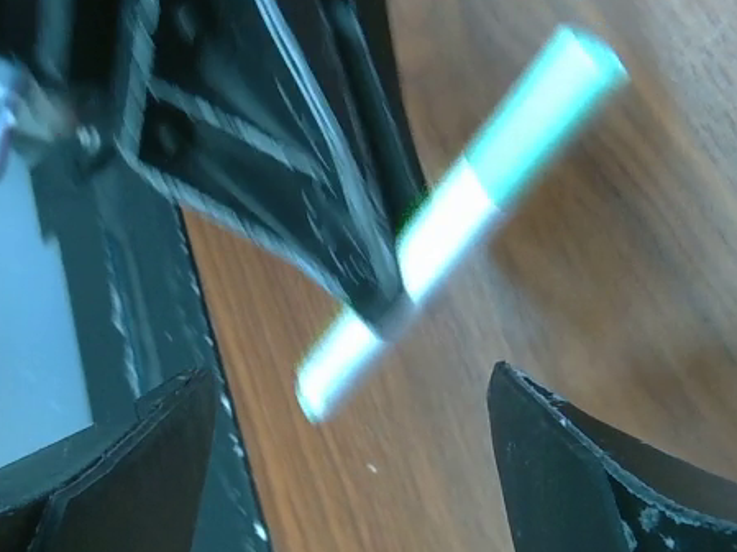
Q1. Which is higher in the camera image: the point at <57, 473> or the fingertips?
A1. the fingertips

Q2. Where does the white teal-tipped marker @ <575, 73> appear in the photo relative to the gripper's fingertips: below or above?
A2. above

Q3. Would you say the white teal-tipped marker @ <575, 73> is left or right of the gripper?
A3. right

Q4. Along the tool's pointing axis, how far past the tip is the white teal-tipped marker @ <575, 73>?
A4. about 1.4 cm

